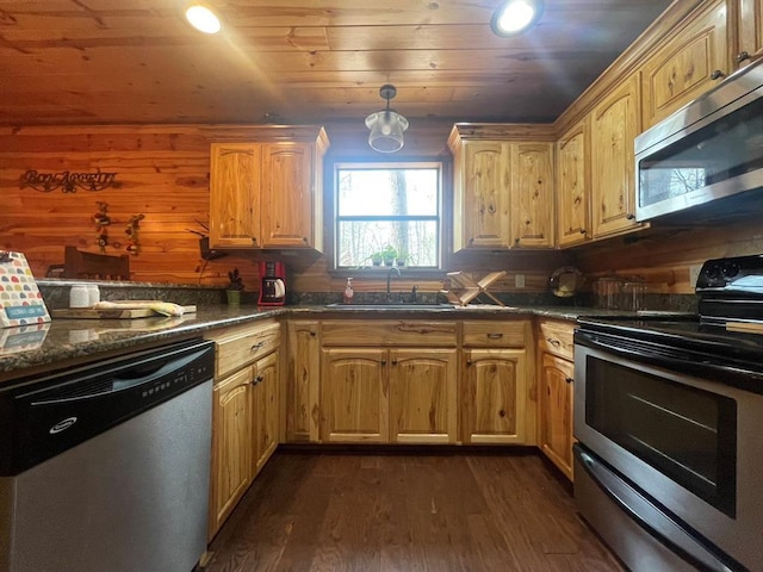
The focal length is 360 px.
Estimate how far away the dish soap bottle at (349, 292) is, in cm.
278.8
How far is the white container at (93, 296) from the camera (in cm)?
148.1
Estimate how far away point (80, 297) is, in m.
1.44
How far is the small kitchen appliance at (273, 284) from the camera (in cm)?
255.3
